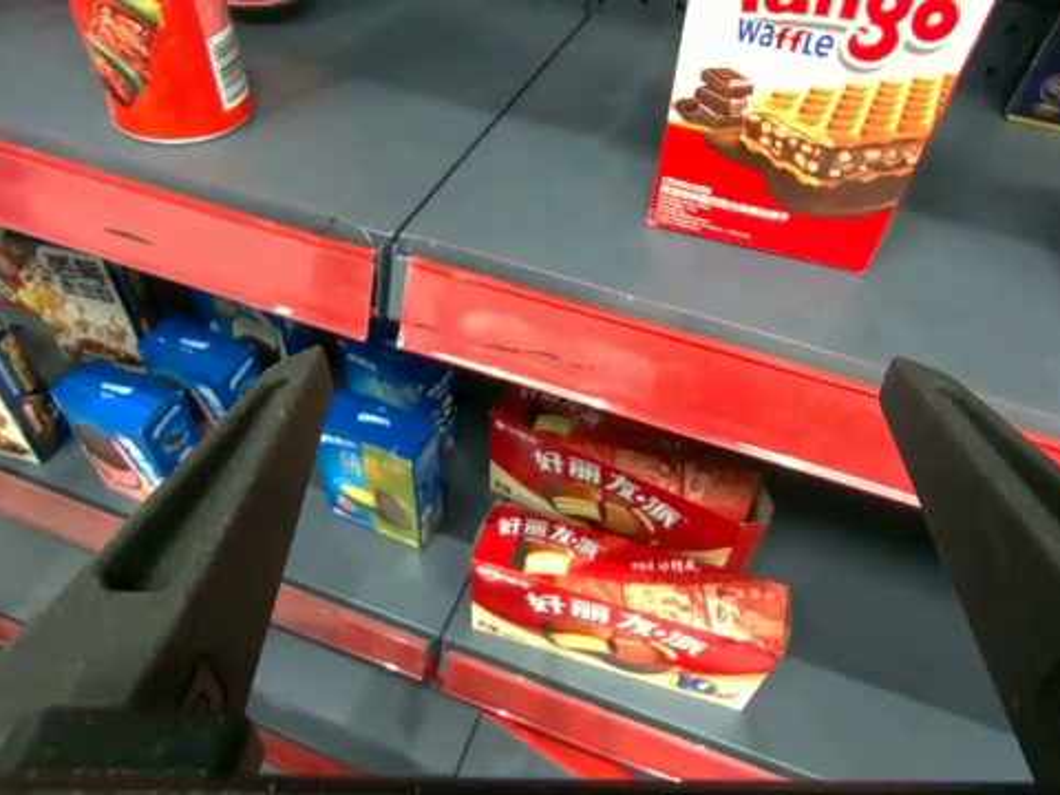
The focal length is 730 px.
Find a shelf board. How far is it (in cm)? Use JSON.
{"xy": [674, 327], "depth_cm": 29.7}
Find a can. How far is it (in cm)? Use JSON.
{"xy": [162, 47], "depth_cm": 32.1}
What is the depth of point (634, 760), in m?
0.630
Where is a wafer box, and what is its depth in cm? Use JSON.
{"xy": [815, 78], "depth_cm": 26.6}
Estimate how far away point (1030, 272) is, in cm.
32.9
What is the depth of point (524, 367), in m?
0.308
